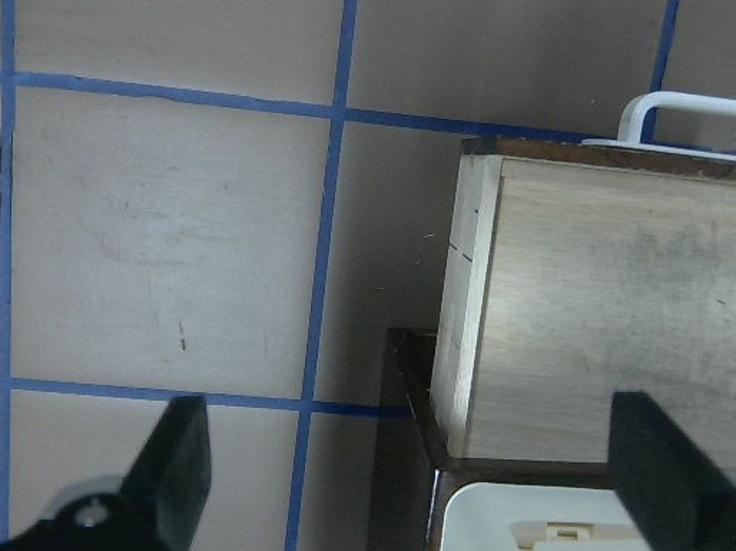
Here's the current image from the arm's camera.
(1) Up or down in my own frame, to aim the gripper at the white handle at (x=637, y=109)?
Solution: Up.
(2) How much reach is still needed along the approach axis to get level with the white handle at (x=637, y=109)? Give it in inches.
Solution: Roughly 8.6 inches.
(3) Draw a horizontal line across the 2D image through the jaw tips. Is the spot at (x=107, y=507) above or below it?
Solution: Below.
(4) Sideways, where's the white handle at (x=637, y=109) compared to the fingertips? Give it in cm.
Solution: Right: 13.2 centimetres.
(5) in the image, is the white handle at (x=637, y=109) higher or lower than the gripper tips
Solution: Higher.
